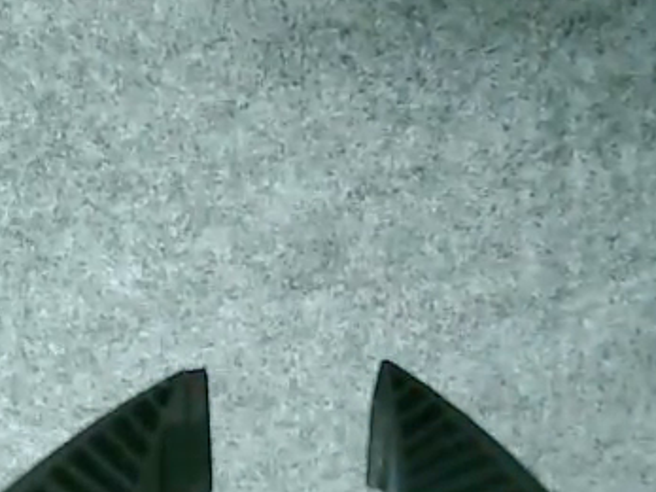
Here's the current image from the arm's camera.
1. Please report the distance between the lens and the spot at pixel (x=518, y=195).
About 0.212 m
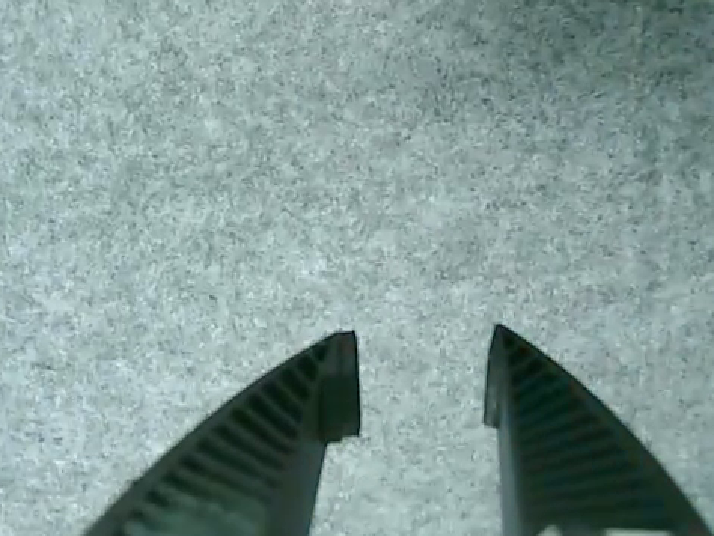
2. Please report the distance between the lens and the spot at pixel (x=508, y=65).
About 0.200 m
